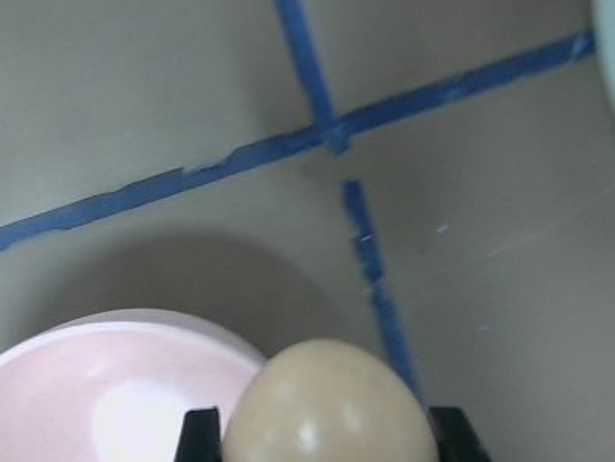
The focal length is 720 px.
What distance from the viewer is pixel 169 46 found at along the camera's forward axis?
28.7 centimetres

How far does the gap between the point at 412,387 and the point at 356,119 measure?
0.122m

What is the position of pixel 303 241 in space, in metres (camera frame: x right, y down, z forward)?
(-0.002, 0.004, 0.309)

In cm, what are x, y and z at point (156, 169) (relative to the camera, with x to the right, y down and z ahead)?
(-6.3, -2.6, 29.8)

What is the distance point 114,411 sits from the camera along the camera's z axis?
31.0cm

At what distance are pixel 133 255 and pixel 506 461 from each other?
0.625 feet

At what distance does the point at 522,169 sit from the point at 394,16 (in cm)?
8.3

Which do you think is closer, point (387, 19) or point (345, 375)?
point (345, 375)

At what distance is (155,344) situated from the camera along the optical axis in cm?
29.3

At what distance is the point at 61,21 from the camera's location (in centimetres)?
28.1

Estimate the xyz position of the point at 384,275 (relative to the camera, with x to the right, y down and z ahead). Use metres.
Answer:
(0.033, 0.019, 0.314)

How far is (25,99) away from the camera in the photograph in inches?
11.33

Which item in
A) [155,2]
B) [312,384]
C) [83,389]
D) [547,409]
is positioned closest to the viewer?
[312,384]

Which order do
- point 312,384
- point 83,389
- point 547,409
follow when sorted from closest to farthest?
1. point 312,384
2. point 83,389
3. point 547,409

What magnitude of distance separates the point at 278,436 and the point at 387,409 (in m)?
0.022

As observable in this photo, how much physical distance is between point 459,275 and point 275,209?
84mm

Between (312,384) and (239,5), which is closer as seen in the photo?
(312,384)

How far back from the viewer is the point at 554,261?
316mm

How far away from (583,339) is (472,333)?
4.9cm

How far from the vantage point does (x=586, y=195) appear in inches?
12.21

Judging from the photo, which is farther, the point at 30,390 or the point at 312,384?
the point at 30,390

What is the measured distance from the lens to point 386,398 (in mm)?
149

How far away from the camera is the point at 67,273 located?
12.05 inches
